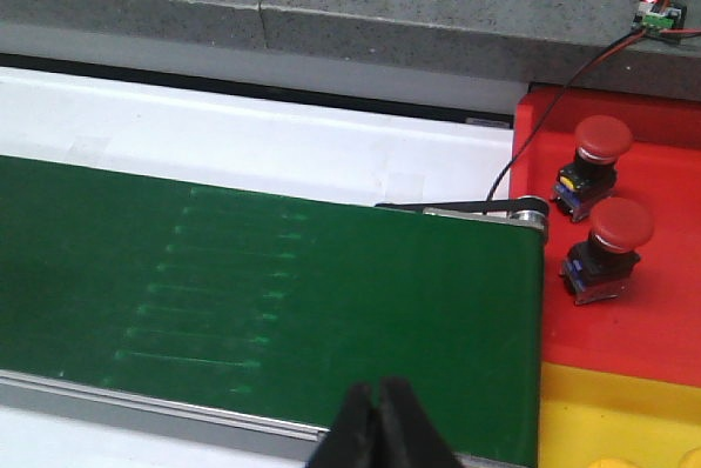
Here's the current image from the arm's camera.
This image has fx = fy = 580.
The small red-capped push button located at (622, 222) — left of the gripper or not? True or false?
False
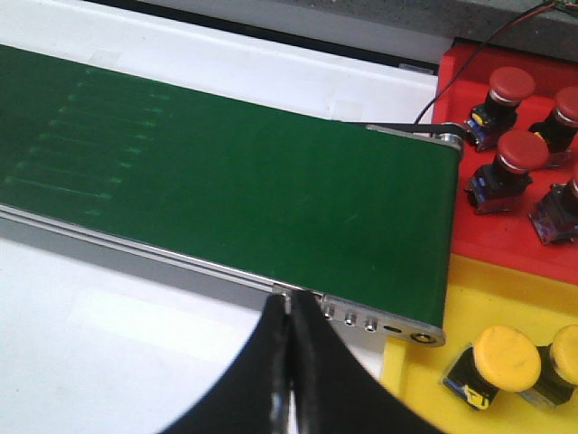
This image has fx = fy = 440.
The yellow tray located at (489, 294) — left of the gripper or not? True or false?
False
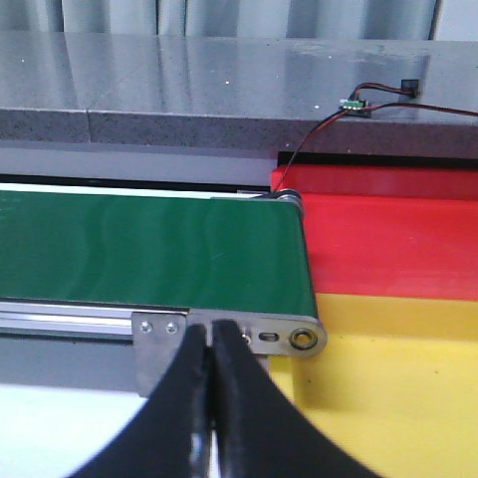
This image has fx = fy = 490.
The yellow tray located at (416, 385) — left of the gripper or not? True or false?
False
